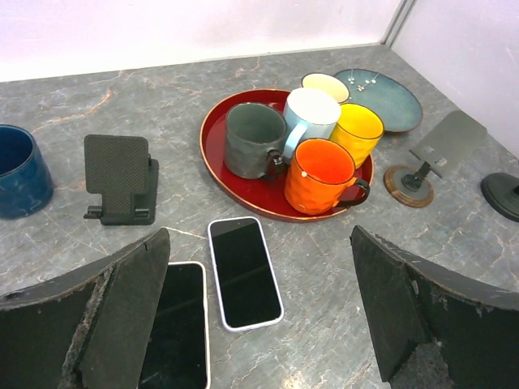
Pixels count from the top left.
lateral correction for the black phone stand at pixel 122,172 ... left
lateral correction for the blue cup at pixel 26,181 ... left
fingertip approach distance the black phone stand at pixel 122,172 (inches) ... 7
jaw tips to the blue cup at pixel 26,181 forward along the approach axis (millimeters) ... 168
